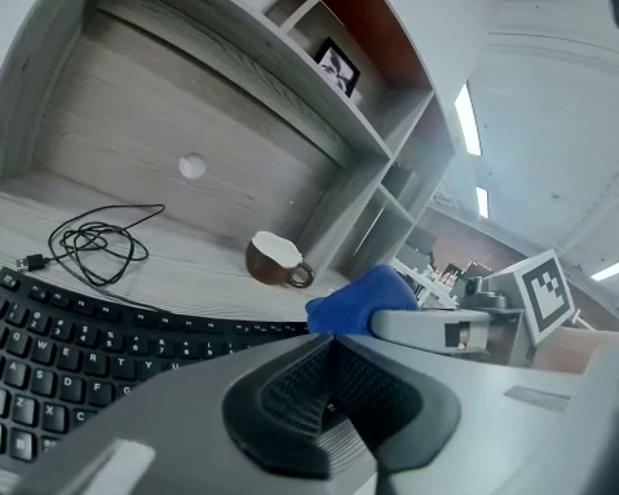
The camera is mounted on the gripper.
Check whether the distance from the camera to the spot at pixel <505, 219> exceeds 2000 millimetres. (yes/no)
Answer:
yes
depth of the blue cloth seen at <358, 299>
Report lengths in millimetres.
Answer:
174
Can you tell if the spot at pixel <312, 200> is closer to the camera than the spot at pixel <224, 106>? (yes/no)
Answer:
no
Depth estimate for the spot at pixel <370, 119>, please. Report lengths in millimetres.
Answer:
442
camera to the spot at pixel <309, 207> distance pls
Report lengths in millimetres.
Answer:
501
How far from the camera would you say the spot at pixel <243, 313> is? Report lengths in millimetres.
Answer:
252
From where this photo was taken, how far away is the spot at pixel <323, 277>? Report lengths in millimetres.
Answer:
550
